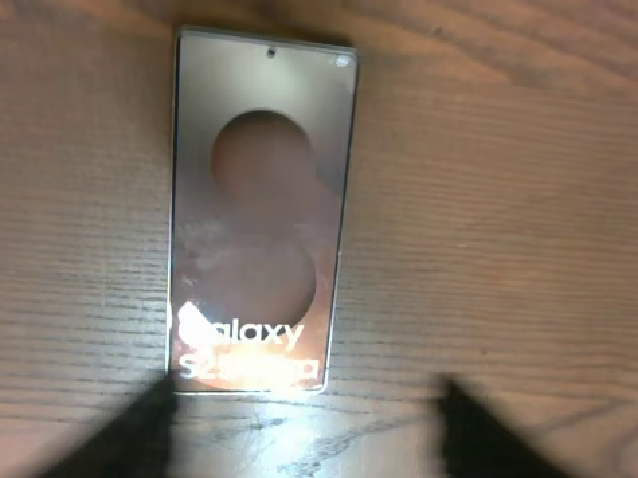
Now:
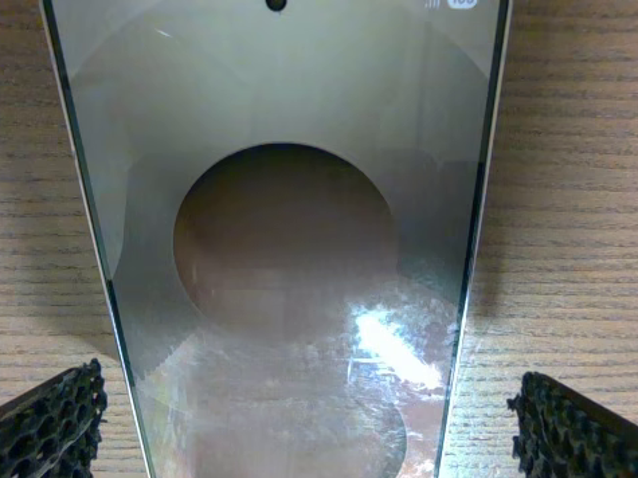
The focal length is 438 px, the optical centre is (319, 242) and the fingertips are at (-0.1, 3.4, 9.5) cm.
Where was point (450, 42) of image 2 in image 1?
[336, 78]
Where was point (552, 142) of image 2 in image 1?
[381, 129]
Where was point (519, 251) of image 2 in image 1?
[367, 181]
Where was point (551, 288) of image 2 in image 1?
[385, 204]
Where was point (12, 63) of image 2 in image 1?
[148, 69]
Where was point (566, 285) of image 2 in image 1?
[393, 204]
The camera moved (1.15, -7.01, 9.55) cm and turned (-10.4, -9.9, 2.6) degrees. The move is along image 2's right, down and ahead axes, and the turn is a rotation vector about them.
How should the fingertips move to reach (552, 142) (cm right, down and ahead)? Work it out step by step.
Same point in image 1: (381, 129)
Lens distortion: small
Corrected for the turn = (381, 129) rotated by (10.4, 9.9, -2.6) degrees = (461, 27)
Shift in y = 27 - 142 = -115 px
Pixels from centre = 27 - 242 = -215 px
Depth = (focal length * move down - pixels from centre * move ahead) / shift = (438 * (-7.01) - (-215) * 9.55) / (-115) = (-3070.38 - (-2053.25)) / (-115) = -1017.13 / (-115) = 8.8 cm
Right of the camera = (x - centre x) * depth / focal length = (552 - 319) * 8.8 / 438 = 4.7 cm
Down from the camera = (y - centre y) * depth / focal length = (142 - 242) * 8.8 / 438 = -2.0 cm
Offset = (right, down, depth) - fingertips = (4.7, -2.0, 8.8) - (-0.1, 3.4, 9.5) = (4.8, -5.4, -0.7) cm
Between the fingers? no
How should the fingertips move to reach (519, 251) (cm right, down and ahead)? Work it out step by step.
Same point in image 1: (367, 181)
Lens distortion: small
Corrected for the turn = (367, 181) rotated by (10.4, 9.9, -2.6) degrees = (445, 89)
Shift in y = 89 - 251 = -162 px
Pixels from centre = 89 - 242 = -153 px
Depth = (focal length * move down - pixels from centre * move ahead) / shift = (438 * (-7.01) - (-153) * 9.55) / (-162) = (-3070.38 - (-1461.15)) / (-162) = -1609.23 / (-162) = 9.9 cm
Right of the camera = (x - centre x) * depth / focal length = (519 - 319) * 9.9 / 438 = 4.5 cm
Down from the camera = (y - centre y) * depth / focal length = (251 - 242) * 9.9 / 438 = 0.2 cm
Offset = (right, down, depth) - fingertips = (4.5, 0.2, 9.9) - (-0.1, 3.4, 9.5) = (4.6, -3.2, 0.4) cm
Between the fingers? no
